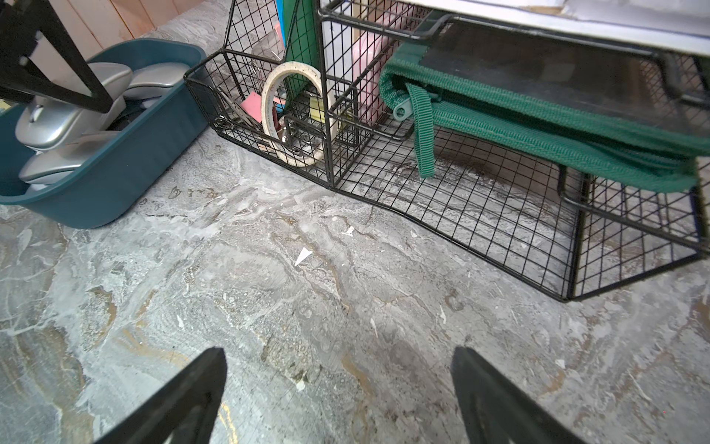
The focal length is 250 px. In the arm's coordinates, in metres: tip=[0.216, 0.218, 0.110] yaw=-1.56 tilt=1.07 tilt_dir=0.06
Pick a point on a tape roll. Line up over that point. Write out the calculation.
Tape roll: pixel (289, 68)
Spot straight below the gripper: (354, 381)
Error right in the picture ~ -0.054 m
Error up in the picture ~ 0.233 m
Picture right, in the arm's axes = (cos(yaw), sin(yaw)) = (cos(-1.56), sin(-1.56)) = (0.011, -1.000)
Picture up, in the arm's axes = (-sin(yaw), cos(yaw)) = (1.000, 0.011)
Move = error right * picture right + error up * picture up = -0.054 * (0.011, -1.000) + 0.233 * (1.000, 0.011) = (0.232, 0.057) m
New position = tip + move = (0.216, 0.218) + (0.232, 0.057) = (0.448, 0.275) m
Length of the move = sqrt(0.232**2 + 0.057**2) = 0.239 m
Lined up before the move (within 0.02 m)? 0.239 >= 0.02, so no
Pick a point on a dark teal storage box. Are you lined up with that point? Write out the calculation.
Dark teal storage box: pixel (94, 195)
Spot straight below the gripper: (354, 381)
Error right in the picture ~ -0.239 m
Error up in the picture ~ 0.134 m
Picture right, in the arm's axes = (cos(yaw), sin(yaw)) = (cos(-1.56), sin(-1.56)) = (0.011, -1.000)
Picture up, in the arm's axes = (-sin(yaw), cos(yaw)) = (1.000, 0.011)
Move = error right * picture right + error up * picture up = -0.239 * (0.011, -1.000) + 0.134 * (1.000, 0.011) = (0.131, 0.240) m
New position = tip + move = (0.216, 0.218) + (0.131, 0.240) = (0.347, 0.458) m
Length of the move = sqrt(0.131**2 + 0.240**2) = 0.273 m
Lined up (within 0.02 m)? 0.273 >= 0.02, so no
